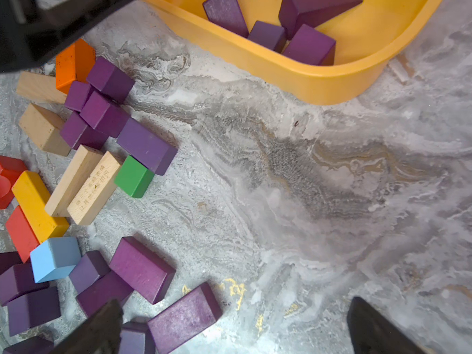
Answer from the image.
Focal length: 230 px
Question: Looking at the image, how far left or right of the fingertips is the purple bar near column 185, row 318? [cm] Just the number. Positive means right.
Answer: -3.8

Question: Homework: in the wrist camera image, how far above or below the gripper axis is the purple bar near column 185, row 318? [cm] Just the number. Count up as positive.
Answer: -8.9

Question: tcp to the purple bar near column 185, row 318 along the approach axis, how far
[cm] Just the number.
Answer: 5.7

